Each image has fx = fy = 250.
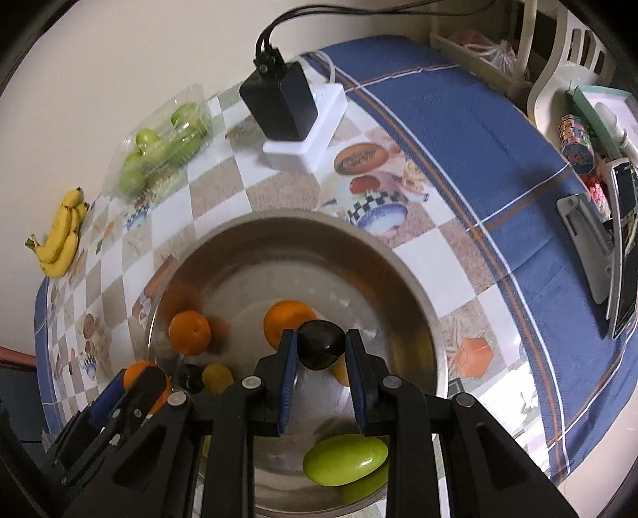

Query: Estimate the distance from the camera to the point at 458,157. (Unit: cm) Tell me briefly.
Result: 18.4 cm or so.
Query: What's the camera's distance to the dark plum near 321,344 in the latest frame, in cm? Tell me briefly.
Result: The depth is 12.0 cm.
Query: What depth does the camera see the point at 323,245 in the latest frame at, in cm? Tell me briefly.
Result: Around 17.3 cm.
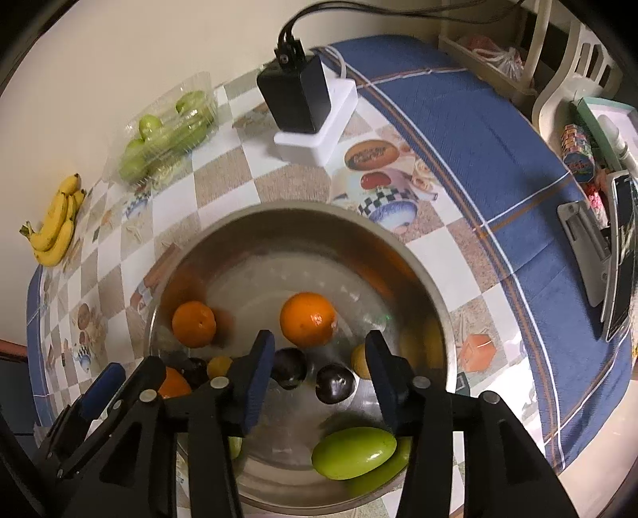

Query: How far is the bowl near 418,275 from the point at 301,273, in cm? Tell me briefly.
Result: Approximately 8.7 cm.
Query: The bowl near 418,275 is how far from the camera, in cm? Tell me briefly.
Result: I'd estimate 14.1 cm.
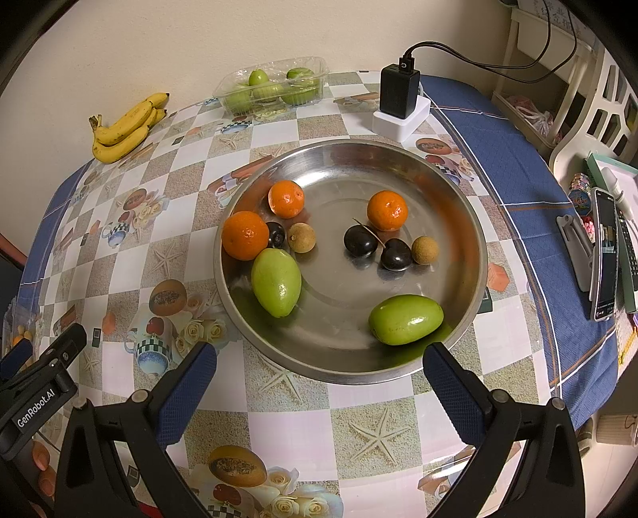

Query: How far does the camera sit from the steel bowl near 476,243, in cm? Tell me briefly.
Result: Depth: 17.7 cm.
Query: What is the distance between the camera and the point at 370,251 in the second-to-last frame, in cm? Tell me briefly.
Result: It's 16.2 cm away.
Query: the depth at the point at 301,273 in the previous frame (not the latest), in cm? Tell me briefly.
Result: It's roughly 18.7 cm from the lens.
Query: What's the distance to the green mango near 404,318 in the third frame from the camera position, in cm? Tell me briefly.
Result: Depth: 15.7 cm.
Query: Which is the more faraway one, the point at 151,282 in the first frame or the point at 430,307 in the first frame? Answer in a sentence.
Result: The point at 151,282 in the first frame, it's more distant.
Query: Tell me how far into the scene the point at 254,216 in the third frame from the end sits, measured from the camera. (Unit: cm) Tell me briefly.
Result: About 17.5 cm.
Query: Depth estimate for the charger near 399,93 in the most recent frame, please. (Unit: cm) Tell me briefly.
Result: I'd say 22.0 cm.
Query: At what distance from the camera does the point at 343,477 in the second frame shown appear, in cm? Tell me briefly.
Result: Depth: 11.7 cm.
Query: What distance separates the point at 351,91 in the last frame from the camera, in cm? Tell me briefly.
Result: Its depth is about 34.1 cm.
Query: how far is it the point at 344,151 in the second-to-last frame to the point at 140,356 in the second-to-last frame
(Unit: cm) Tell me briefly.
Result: They're about 29.8 cm apart.
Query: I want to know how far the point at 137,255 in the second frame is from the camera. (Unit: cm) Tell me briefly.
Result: Estimated at 23.0 cm.
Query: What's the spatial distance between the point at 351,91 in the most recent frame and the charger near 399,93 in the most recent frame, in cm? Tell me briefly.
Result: Around 16.7 cm, point to point.
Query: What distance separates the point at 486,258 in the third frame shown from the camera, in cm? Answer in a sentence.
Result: The point at 486,258 in the third frame shown sits about 16.9 cm away.
